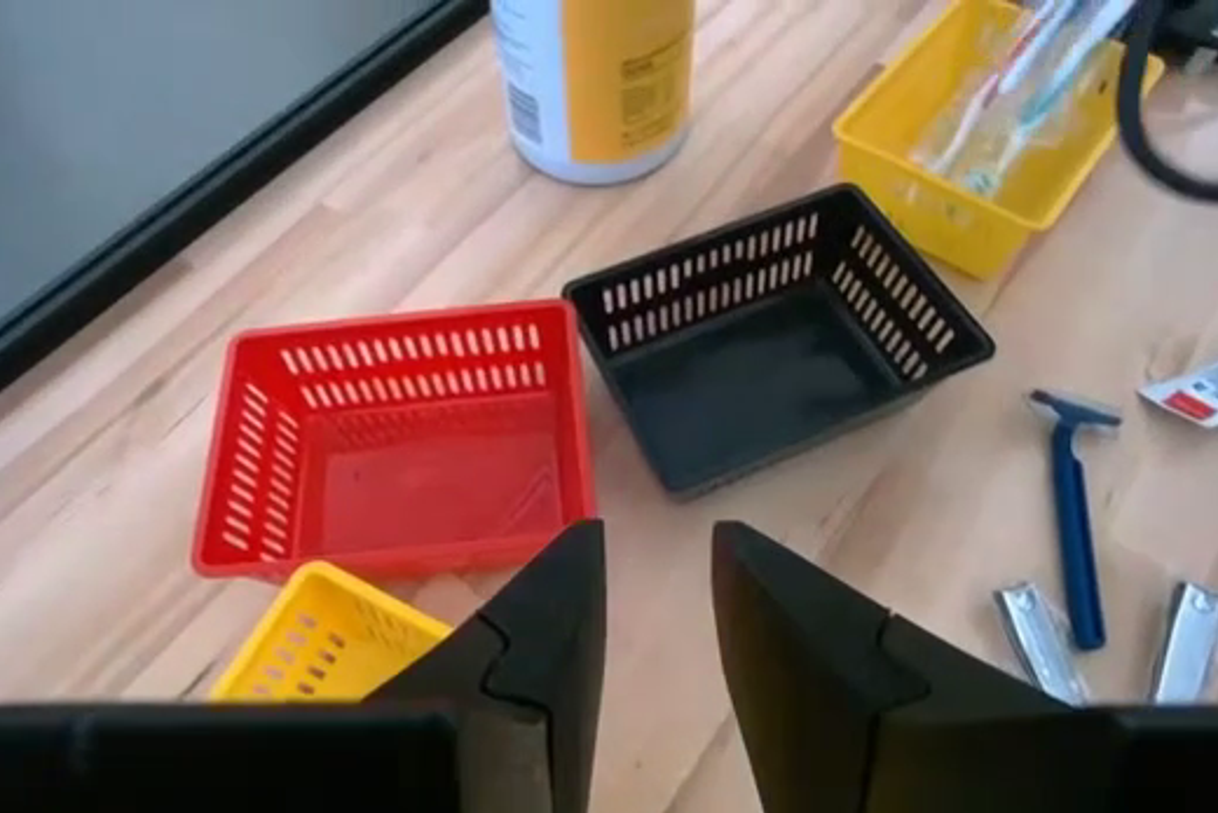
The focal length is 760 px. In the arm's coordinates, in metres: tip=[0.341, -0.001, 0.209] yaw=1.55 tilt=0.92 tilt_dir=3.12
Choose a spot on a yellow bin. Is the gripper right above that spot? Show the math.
Yellow bin: at (973, 230)
Going straight down, the gripper lands at: (618, 782)
Gap right in the picture: about 0.178 m
Gap up in the picture: about 0.242 m
Picture right, in the arm's axes = (cos(yaw), sin(yaw)) = (cos(1.55), sin(1.55)) = (0.021, 1.000)
Picture up, in the arm's axes = (-sin(yaw), cos(yaw)) = (-1.000, 0.021)
Move = gap right * picture right + gap up * picture up = 0.178 * (0.021, 1.000) + 0.242 * (-1.000, 0.021) = (-0.238, 0.183) m
New position = tip + move = (0.341, -0.001) + (-0.238, 0.183) = (0.103, 0.182) m
Distance to move = sqrt((-0.238)^2 + 0.183^2) = 0.300 m
Lined up (within 0.02 m)? 0.300 >= 0.02, so no
